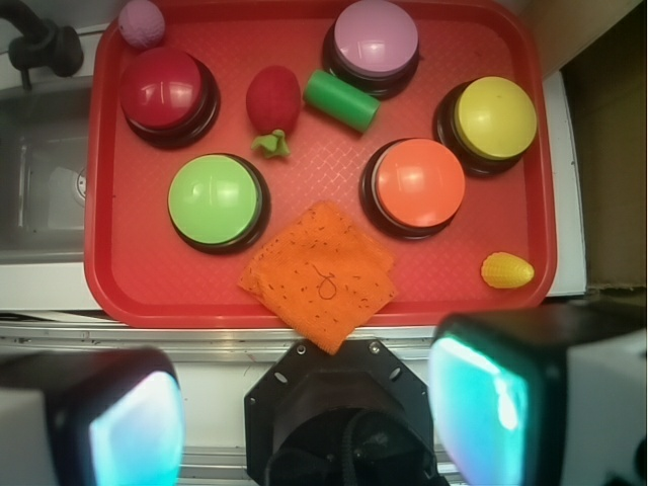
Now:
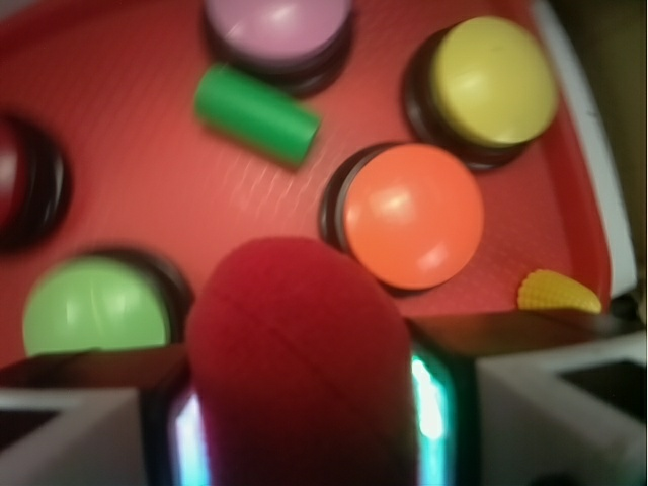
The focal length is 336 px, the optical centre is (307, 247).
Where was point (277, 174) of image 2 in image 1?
[345, 141]
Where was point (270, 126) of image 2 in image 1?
[349, 109]
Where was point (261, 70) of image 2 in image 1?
[353, 76]
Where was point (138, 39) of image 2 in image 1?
[282, 39]
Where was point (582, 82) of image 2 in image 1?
[572, 139]
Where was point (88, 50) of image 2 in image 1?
[250, 37]
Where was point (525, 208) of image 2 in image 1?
[502, 209]
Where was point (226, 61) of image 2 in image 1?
[333, 66]
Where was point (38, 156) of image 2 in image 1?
[207, 90]
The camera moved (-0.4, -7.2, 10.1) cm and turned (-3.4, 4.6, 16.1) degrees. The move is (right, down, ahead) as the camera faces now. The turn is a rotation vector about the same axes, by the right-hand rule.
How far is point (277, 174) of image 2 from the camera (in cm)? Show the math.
Same point in image 1: (345, 141)
Lens distortion: small
Without the rotation = (345, 141) rotated by (3.4, -4.6, -16.1) degrees = (285, 116)
Shift in y = 116 - 174 = -58 px
Pixels from centre = 116 - 247 = -131 px
Depth = (focal length · move down - pixels from centre · move ahead) / shift = (336 · (-7.2) - (-131) · 10.1) / (-58) = (-2419.2 - (-1323.1)) / (-58) = -1096.1 / (-58) = 18.9 cm
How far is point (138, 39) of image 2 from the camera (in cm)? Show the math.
Same point in image 1: (282, 39)
Lens distortion: too large to triangulate
Estimated depth ≈ 18.2 cm
